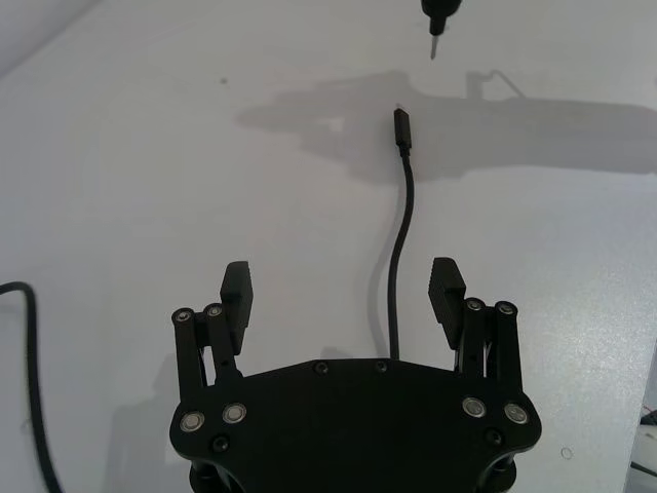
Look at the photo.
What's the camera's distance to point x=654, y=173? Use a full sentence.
In this image, the depth of point x=654, y=173 is roughly 0.268 m.
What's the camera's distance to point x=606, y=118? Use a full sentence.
In this image, the depth of point x=606, y=118 is roughly 0.294 m.
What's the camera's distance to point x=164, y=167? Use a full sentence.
In this image, the depth of point x=164, y=167 is roughly 0.307 m.
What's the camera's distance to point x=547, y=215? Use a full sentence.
In this image, the depth of point x=547, y=215 is roughly 0.259 m.
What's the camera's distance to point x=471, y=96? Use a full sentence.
In this image, the depth of point x=471, y=96 is roughly 0.315 m.
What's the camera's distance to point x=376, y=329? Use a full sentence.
In this image, the depth of point x=376, y=329 is roughly 0.244 m.
